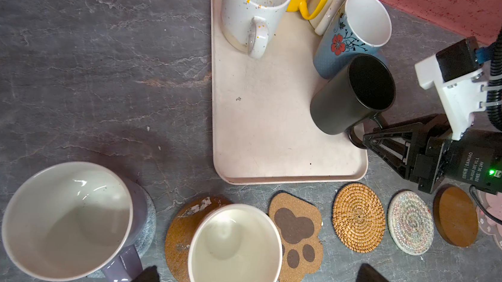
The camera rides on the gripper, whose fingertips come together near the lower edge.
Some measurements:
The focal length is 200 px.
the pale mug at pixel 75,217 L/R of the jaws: left
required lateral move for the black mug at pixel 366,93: right
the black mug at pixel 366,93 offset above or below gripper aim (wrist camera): 3 centimetres up
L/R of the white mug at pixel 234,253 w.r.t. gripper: left
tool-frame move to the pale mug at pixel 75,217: 20 centimetres left, then 6 centimetres down, then 11 centimetres forward
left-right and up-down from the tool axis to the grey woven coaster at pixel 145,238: 14 centimetres left, then 10 centimetres down
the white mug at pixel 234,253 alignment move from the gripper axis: 3 centimetres left, then 13 centimetres down
